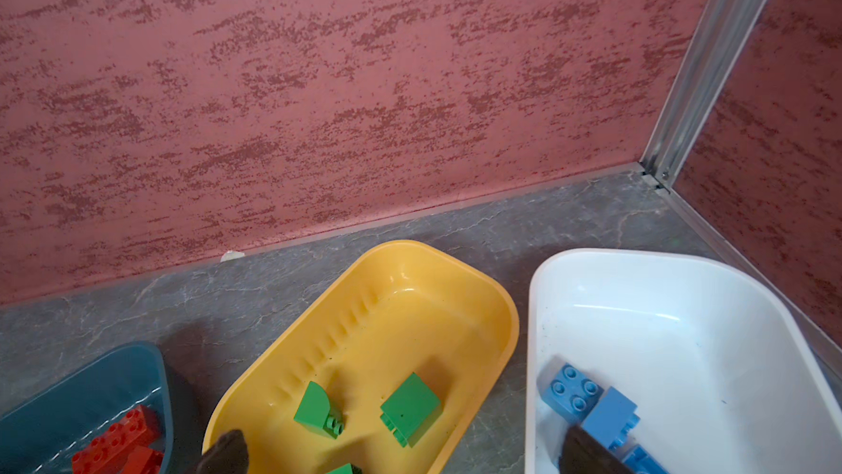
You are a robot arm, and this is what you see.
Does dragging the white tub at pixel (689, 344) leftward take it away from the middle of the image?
No
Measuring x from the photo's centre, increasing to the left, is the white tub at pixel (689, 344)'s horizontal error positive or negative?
Negative
